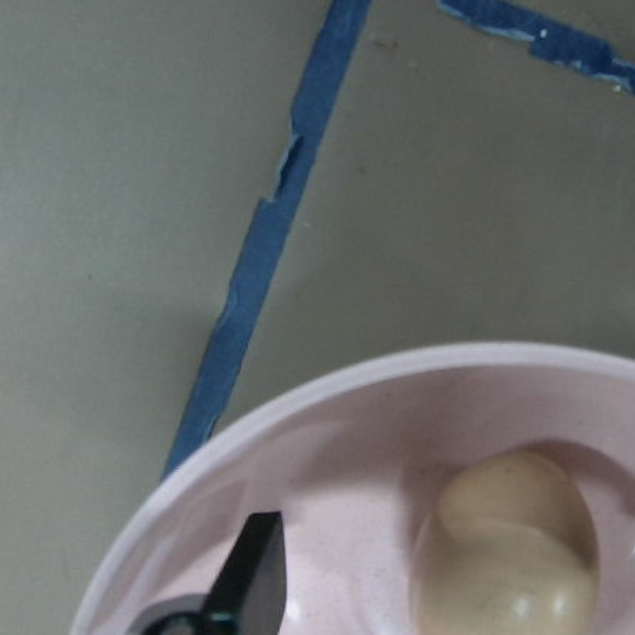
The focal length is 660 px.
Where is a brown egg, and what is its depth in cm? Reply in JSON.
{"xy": [504, 550], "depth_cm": 14.3}
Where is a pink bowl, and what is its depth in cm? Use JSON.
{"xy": [353, 434], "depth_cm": 16.5}
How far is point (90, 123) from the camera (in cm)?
16.9
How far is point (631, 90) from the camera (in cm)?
16.8
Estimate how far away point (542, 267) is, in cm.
17.2
